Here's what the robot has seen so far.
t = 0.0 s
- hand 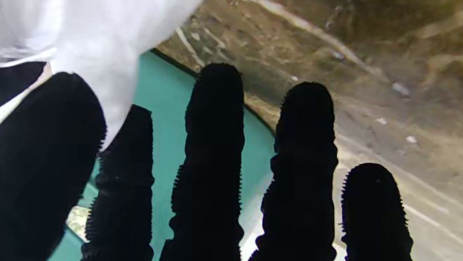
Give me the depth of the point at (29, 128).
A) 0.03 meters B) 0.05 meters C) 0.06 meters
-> C
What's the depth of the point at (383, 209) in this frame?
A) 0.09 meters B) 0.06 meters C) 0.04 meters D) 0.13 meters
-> D
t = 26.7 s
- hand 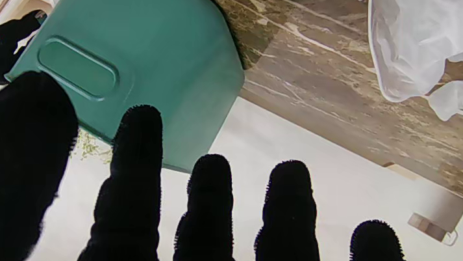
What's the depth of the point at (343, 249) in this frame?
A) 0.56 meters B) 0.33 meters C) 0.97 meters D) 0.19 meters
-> A
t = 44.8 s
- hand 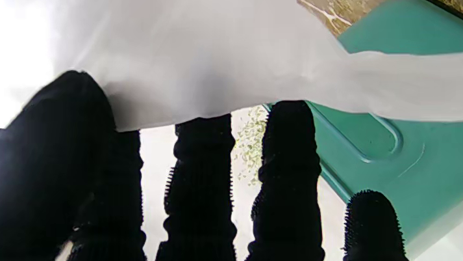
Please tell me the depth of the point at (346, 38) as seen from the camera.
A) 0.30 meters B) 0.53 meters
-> A
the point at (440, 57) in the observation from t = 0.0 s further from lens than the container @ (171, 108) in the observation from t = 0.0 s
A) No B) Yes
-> A
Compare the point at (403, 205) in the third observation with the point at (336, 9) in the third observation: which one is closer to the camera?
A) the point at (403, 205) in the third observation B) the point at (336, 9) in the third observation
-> A
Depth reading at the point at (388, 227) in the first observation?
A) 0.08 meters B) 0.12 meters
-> B
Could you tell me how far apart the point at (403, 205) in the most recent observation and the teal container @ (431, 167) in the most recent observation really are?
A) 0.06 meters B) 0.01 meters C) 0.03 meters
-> C
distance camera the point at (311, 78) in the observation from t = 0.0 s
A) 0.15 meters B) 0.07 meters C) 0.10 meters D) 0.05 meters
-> A
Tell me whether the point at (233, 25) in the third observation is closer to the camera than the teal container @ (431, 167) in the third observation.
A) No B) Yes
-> B
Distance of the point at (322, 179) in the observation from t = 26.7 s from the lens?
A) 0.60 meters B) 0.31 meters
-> A
